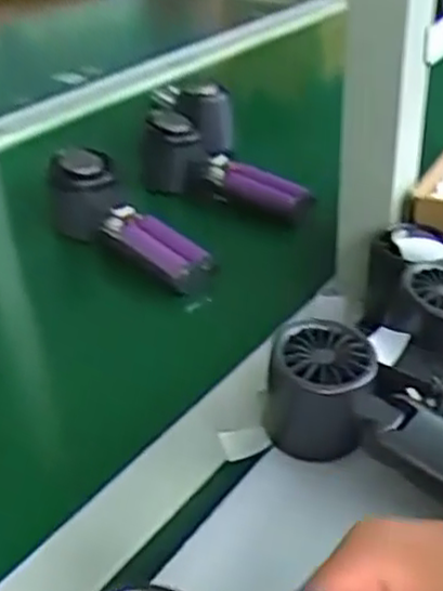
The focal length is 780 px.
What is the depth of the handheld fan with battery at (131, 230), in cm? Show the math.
Edges: (51, 157), (192, 293)
Real size ~ 14.7 cm
Size in pixels = sqrt((192 - 51)**2 + (293 - 157)**2) = 196 px
Distance from the camera = focal length * real size / size in pixels = 780 * 14.7 / 196 = 58.5 cm
